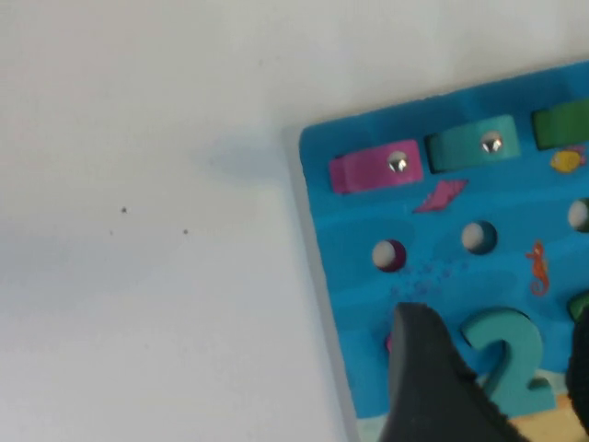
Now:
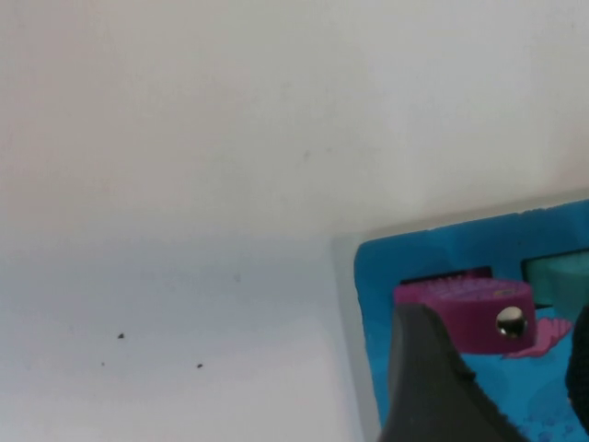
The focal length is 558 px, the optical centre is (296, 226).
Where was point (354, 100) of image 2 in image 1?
[295, 17]
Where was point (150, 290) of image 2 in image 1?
[141, 175]
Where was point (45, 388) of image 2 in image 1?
[62, 256]
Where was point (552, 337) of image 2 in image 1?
[449, 195]
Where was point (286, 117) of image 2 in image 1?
[242, 32]
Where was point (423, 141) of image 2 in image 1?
[350, 47]
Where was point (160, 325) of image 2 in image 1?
[150, 203]
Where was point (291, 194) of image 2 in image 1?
[248, 94]
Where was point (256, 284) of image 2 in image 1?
[224, 167]
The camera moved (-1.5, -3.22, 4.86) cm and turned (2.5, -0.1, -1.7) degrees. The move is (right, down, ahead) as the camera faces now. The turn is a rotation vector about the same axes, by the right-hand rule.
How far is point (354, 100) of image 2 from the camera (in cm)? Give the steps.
Match in image 1: (295, 17)
Lens distortion: small
Corrected for the turn = (295, 17) rotated by (-2.5, 0.1, 1.7) degrees = (302, 44)
Shift in y = 44 − 100 = -56 px
Pixels from centre = 44 − 226 = -182 px
Depth = (focal length × move down − pixels from centre × move ahead) / shift = (558 × (-3.22) − (-182) × 4.86) / (-56) = (-1796.76 − (-884.52)) / (-56) = -912.24 / (-56) = 16.3 cm
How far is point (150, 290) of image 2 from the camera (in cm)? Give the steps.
Match in image 1: (141, 175)
Lens distortion: small
Corrected for the turn = (141, 175) rotated by (-2.5, 0.1, 1.7) degrees = (144, 195)
Shift in y = 195 − 290 = -95 px
Pixels from centre = 195 − 226 = -31 px
Depth = (focal length × move down − pixels from centre × move ahead) / shift = (558 × (-3.22) − (-31) × 4.86) / (-95) = (-1796.76 − (-150.66)) / (-95) = -1646.1 / (-95) = 17.3 cm
